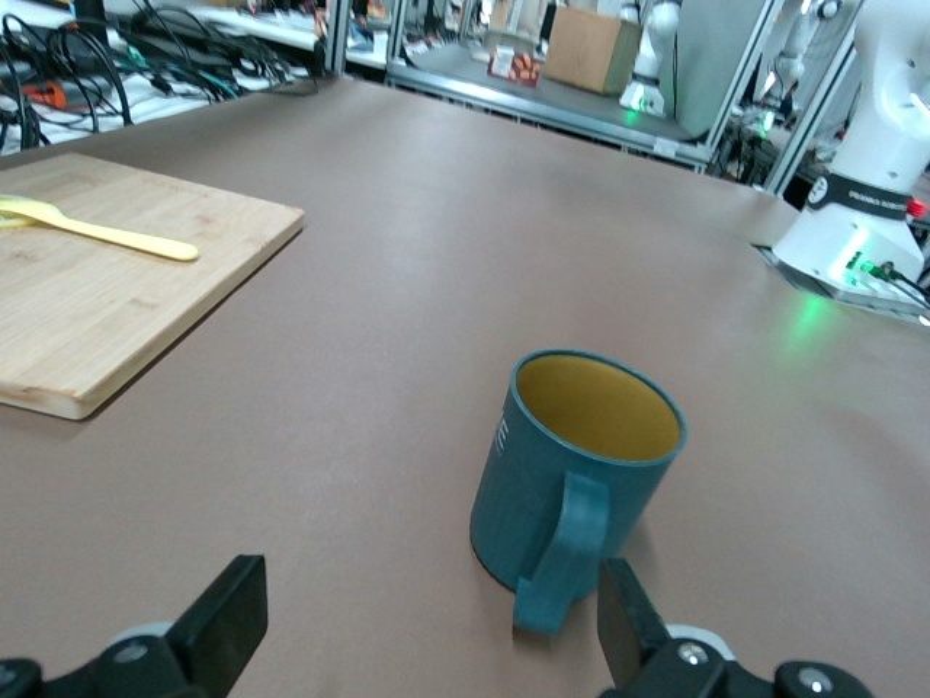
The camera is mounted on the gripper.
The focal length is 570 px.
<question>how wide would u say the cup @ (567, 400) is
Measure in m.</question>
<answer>0.070 meters.</answer>
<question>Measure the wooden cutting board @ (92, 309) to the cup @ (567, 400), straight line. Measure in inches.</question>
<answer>11.5 inches.</answer>
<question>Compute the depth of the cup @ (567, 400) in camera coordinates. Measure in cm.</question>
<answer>28.8 centimeters.</answer>
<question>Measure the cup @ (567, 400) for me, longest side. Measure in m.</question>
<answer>0.119 meters.</answer>
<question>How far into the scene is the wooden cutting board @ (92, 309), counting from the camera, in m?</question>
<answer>0.344 meters.</answer>
